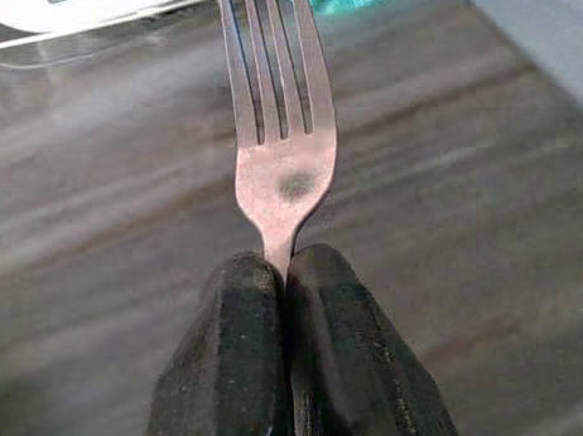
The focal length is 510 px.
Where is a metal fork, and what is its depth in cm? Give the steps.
Location: (285, 163)
Edges: (234, 117), (334, 109)
Size in the image = √((334 - 234)² + (117 - 109)²) = 100 px
Actual size ≈ 2.4 cm
Distance from the camera = focal length × actual size / size in the image = 510 × 2.4 / 100 = 12.2 cm
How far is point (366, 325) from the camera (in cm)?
6.9
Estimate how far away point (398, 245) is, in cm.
15.9
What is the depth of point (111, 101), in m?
0.28
